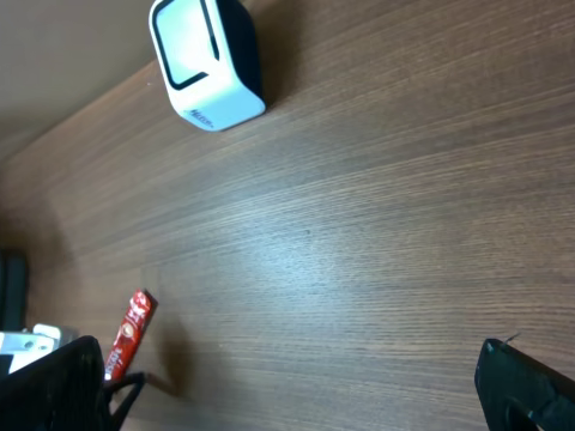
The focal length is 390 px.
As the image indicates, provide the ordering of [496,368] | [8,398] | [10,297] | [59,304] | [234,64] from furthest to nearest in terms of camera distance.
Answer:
[10,297] > [59,304] > [234,64] > [496,368] > [8,398]

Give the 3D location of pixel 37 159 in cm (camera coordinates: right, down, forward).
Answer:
(-46.6, -10.4, 72.2)

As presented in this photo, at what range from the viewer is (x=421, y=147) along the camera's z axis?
0.299 m

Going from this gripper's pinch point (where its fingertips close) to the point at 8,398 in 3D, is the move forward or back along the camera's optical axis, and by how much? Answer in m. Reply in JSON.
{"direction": "back", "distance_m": 0.030}

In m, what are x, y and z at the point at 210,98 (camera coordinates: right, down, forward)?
(-0.073, -0.111, 0.368)

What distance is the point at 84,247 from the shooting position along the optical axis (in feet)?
1.926

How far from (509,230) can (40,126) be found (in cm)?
76.2

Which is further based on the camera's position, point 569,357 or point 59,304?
point 59,304

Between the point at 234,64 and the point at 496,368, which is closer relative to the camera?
the point at 496,368

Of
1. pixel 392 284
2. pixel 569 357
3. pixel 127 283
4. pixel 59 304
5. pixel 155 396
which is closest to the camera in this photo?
pixel 569 357

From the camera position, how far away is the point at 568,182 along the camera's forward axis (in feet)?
0.790

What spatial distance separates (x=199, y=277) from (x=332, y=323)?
0.171 metres

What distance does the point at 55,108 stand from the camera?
64.8cm

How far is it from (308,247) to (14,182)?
0.718 m

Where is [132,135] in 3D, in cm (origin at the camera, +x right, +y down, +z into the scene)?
(-21.5, -11.1, 53.9)

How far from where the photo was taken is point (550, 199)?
0.805 ft

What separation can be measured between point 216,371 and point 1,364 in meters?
0.499

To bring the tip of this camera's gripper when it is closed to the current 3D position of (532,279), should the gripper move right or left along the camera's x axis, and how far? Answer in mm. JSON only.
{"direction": "right", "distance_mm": 157}

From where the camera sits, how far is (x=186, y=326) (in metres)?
0.435

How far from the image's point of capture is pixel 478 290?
26.5 centimetres

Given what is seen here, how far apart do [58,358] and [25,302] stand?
0.754m

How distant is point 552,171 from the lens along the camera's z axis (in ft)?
0.808

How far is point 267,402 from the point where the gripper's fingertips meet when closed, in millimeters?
299

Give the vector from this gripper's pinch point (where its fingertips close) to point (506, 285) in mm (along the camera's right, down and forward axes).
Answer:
(145, 12, 161)

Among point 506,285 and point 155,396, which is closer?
point 506,285

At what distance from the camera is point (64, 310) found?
0.605 m

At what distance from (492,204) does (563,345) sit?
97 millimetres
